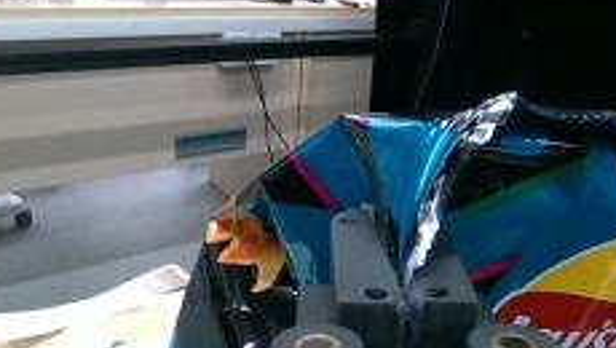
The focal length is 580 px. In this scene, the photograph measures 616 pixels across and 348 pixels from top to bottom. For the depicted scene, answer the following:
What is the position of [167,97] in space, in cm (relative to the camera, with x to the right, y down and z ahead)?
(-35.7, -19.2, 150.7)

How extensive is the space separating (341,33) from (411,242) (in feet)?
4.456

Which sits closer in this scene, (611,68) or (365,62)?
(611,68)

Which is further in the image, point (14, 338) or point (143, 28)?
point (143, 28)

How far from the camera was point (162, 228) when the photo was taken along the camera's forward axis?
1910mm

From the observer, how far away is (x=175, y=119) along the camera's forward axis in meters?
1.541

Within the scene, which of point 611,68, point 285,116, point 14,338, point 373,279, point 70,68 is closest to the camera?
point 373,279

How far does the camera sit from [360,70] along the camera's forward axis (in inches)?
70.43

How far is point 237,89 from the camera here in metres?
1.603

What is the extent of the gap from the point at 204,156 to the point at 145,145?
0.169 m

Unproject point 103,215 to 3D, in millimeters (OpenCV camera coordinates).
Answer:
(-694, 143, 1979)

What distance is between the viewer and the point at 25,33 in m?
1.233

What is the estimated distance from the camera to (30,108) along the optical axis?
1348 millimetres

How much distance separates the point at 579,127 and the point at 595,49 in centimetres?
138.3

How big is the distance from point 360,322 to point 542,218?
0.183 ft

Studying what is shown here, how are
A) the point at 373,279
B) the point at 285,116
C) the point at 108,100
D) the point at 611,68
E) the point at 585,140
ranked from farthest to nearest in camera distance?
1. the point at 285,116
2. the point at 108,100
3. the point at 611,68
4. the point at 585,140
5. the point at 373,279

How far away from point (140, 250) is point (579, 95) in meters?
1.296

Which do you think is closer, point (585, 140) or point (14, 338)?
point (585, 140)

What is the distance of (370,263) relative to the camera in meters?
0.091

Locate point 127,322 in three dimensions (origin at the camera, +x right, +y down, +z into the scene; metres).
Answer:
(-0.160, 0.132, 0.510)

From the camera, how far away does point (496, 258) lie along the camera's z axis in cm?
12.1

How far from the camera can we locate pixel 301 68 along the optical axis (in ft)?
5.515

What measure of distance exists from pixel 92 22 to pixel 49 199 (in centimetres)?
98.7
